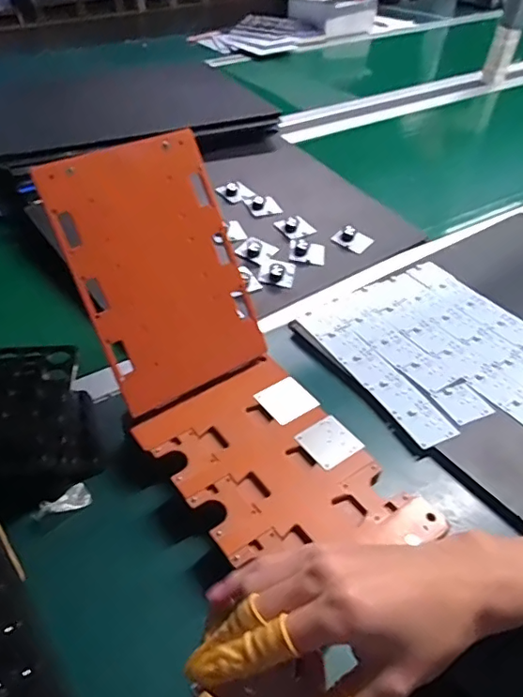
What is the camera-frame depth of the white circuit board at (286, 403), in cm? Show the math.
Edges: (253, 396), (319, 405)
True size across the line of sight: about 6.7 cm
Size in the image = sqrt((319 - 253)^2 + (405 - 396)^2) = 67 px
Focal length: about 530 px
Depth = focal length * true size / size in the image = 530 * 6.7 / 67 = 53.0 cm
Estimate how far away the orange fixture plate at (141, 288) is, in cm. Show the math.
Edges: (102, 148), (200, 389)
True size across the line of sight: about 25.0 cm
Size in the image = sqrt((200 - 102)^2 + (389 - 148)^2) = 260 px
Depth = focal length * true size / size in the image = 530 * 25.0 / 260 = 51.0 cm
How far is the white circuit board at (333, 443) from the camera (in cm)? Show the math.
Edges: (309, 455), (348, 429)
True size across the line of sight: about 4.3 cm
Size in the image = sqrt((348 - 309)^2 + (455 - 429)^2) = 47 px
Depth = focal length * true size / size in the image = 530 * 4.3 / 47 = 48.5 cm
